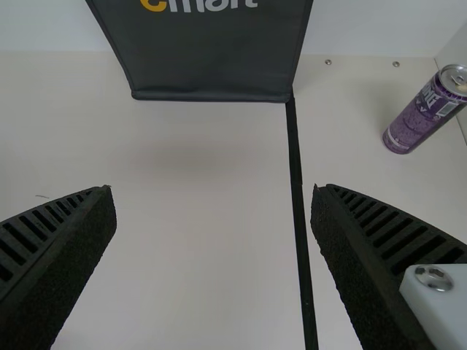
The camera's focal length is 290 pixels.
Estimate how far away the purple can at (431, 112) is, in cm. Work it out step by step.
Actual size ≈ 5.8 cm
Edge pixels: (415, 94), (443, 125)
Size in pixels = sqrt((443 - 415)^2 + (125 - 94)^2) = 42 px
Distance = focal length * actual size / size in pixels = 290 * 5.8 / 42 = 40.0 cm
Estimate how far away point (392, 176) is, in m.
0.481
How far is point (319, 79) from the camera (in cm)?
56.8
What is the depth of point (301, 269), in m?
0.416
